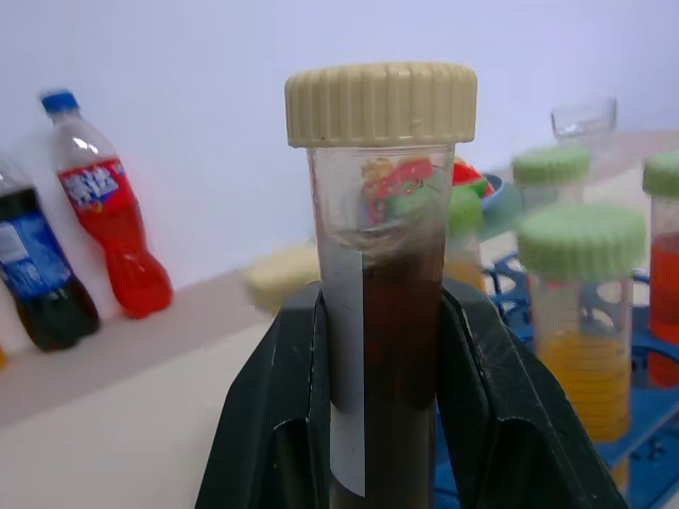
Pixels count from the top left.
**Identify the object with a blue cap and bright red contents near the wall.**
It is a plastic bottle of red soft drink.

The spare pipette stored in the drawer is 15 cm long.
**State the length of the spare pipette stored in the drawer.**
15 cm

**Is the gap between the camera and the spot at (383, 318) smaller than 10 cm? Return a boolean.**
true

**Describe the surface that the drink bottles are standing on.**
They are standing on a pale, plain tabletop against a white wall.

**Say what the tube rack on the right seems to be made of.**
Blue plastic

